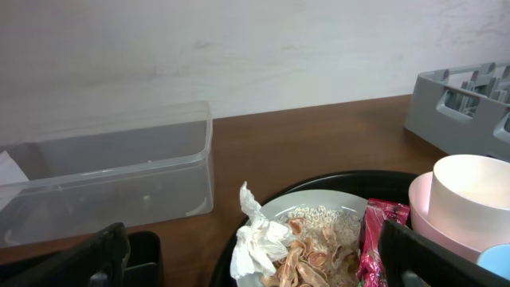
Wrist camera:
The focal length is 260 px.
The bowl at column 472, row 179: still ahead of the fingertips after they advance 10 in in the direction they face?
No
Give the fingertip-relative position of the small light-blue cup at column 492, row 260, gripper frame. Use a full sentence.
Travel 6.2 in to the right, 2.8 in down and 1.9 in forward.
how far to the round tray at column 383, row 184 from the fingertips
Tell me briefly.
12.5 in away.
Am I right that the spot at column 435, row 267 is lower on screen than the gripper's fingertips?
Yes.
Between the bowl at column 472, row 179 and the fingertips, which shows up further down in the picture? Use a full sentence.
The fingertips are further down in the picture.
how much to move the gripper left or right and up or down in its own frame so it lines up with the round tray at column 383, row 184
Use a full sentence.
The gripper should go 7.0 in to the right and 5.3 in down.
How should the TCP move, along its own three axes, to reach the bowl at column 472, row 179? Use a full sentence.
Move the gripper 8.6 in to the right, 2.9 in down and 5.7 in forward.
